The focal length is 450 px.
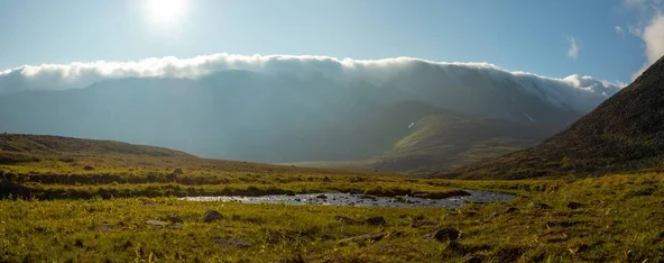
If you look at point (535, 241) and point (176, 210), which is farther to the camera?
point (176, 210)

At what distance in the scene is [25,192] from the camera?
40756mm

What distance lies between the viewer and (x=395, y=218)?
124 ft

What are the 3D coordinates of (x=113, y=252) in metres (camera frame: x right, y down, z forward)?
(-9.93, 5.50, 20.70)

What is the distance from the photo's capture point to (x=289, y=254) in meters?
22.0

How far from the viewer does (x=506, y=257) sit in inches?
670

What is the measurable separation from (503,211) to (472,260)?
1474cm

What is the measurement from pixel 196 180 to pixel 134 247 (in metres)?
46.5

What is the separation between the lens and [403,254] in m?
19.4

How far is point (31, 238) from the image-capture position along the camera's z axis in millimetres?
22160

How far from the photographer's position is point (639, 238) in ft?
54.5

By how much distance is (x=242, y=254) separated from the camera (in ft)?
71.0

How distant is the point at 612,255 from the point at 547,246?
217cm

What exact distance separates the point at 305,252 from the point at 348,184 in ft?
176

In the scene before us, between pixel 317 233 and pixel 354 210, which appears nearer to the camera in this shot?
pixel 317 233

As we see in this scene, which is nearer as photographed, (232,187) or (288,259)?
(288,259)

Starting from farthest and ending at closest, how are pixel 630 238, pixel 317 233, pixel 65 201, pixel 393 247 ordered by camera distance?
pixel 65 201
pixel 317 233
pixel 393 247
pixel 630 238

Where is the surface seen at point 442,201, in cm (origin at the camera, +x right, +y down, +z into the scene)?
(1522, 967, 6235)

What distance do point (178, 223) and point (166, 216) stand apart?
7.67 feet

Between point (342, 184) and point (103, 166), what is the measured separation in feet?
131

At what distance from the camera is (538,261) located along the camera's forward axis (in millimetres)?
16237

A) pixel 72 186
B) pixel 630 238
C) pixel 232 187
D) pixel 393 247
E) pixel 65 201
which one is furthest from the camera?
pixel 232 187

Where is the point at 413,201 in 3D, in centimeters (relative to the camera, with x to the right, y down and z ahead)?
(1076, 929, 5990)
